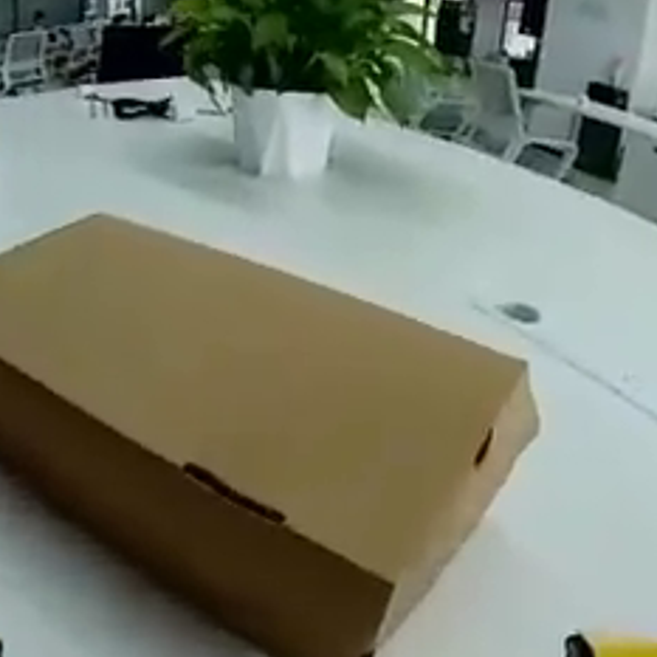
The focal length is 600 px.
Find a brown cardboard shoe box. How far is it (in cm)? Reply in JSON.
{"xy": [283, 444], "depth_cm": 21.0}
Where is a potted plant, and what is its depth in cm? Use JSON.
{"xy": [300, 40], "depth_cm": 67.0}
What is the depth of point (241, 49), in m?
0.696
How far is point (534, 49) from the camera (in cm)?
493.8
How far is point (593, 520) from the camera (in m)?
0.309
